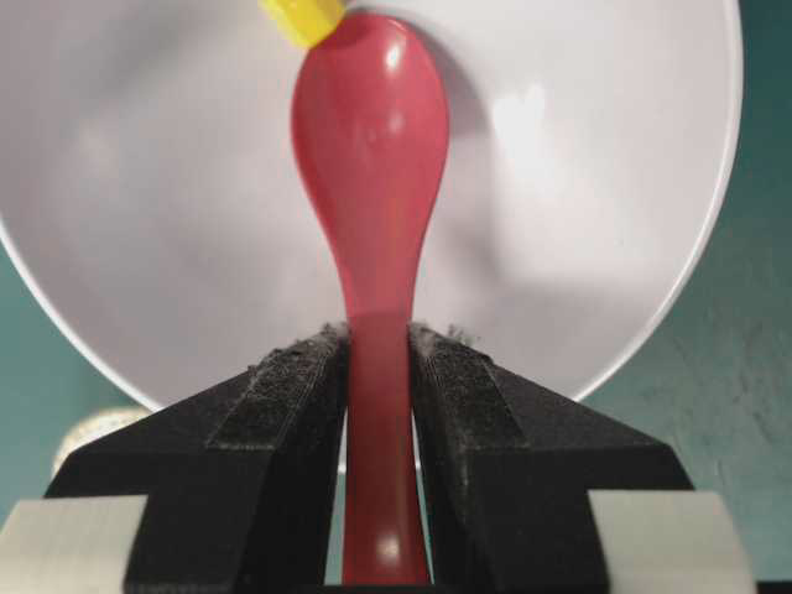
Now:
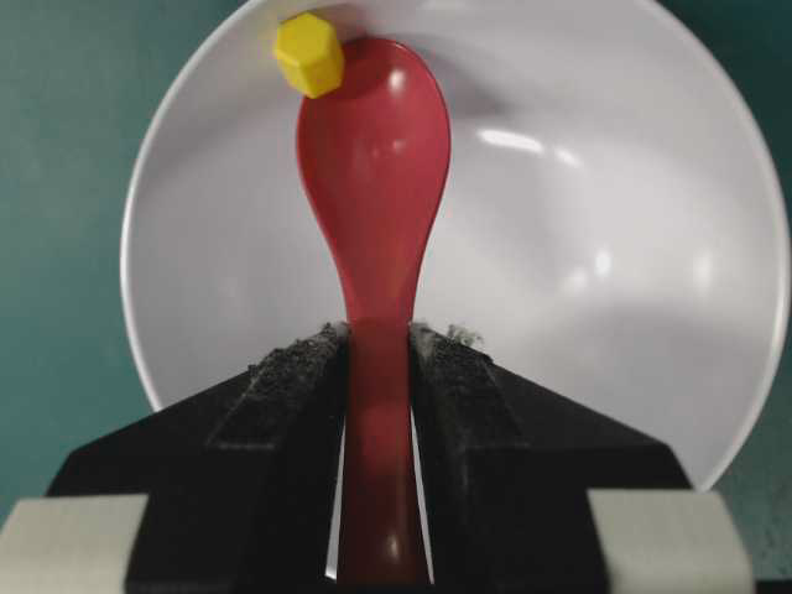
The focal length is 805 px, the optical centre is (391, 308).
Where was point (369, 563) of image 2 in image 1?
moved
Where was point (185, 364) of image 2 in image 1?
[69, 178]
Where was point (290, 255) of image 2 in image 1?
[194, 43]
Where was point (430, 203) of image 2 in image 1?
moved
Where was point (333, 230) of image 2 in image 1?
moved
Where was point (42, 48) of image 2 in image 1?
out of view
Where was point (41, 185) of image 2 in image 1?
out of view
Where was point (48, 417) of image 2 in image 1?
out of view
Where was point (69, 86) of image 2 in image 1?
out of view
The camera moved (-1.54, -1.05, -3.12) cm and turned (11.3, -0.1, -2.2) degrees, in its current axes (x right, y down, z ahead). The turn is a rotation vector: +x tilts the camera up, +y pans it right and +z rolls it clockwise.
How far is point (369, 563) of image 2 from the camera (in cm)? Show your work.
Match in image 1: it moved, so can't triangulate
Depth ≈ 14.2 cm
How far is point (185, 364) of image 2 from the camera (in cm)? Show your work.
Match in image 1: (69, 178)
Lens distortion: small
With the camera's turn undone = (69, 178) rotated by (-11.3, 0.1, 2.2) degrees = (77, 326)
Shift in x = 77 - 185 = -108 px
Pixels from centre = 77 - 391 = -314 px
Depth = (focal length * move right - pixels from centre * move ahead) / shift = (805 * (-1.54) - (-314) * (-3.12)) / (-108) = (-1239.7 - 979.68) / (-108) = -2219.38 / (-108) = 20.5 cm
